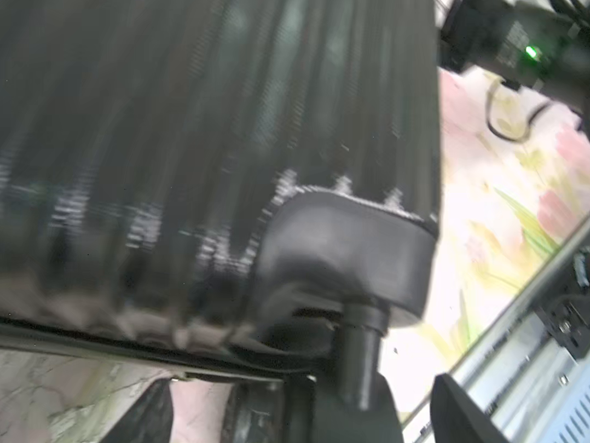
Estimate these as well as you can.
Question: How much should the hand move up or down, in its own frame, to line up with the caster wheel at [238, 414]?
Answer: It's 6.2 inches down.

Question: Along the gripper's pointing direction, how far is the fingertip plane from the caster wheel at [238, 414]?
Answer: I'd say 3.9 inches.

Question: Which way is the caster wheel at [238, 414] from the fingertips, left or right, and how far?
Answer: Looks like 1.8 inches to the left.

